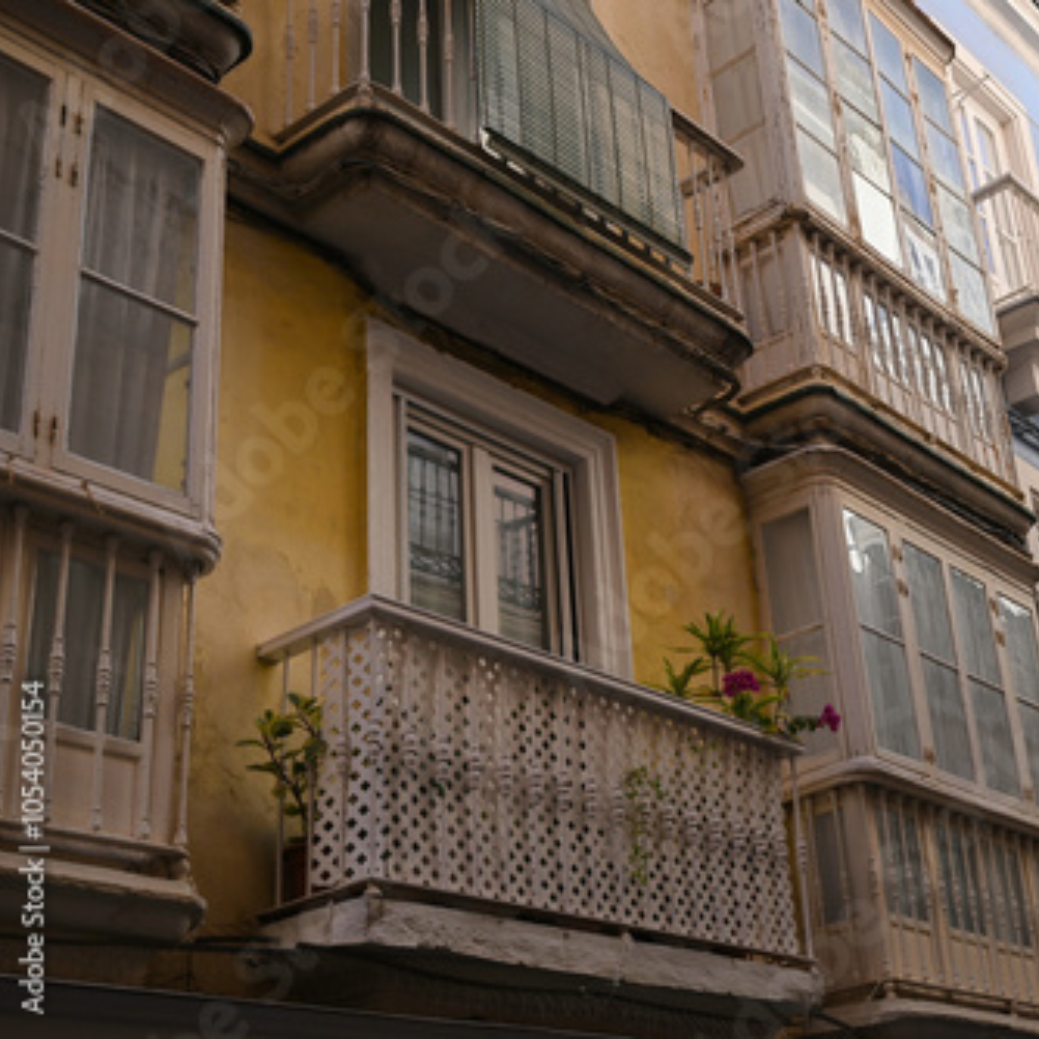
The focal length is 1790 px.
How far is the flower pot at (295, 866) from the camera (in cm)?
616.0
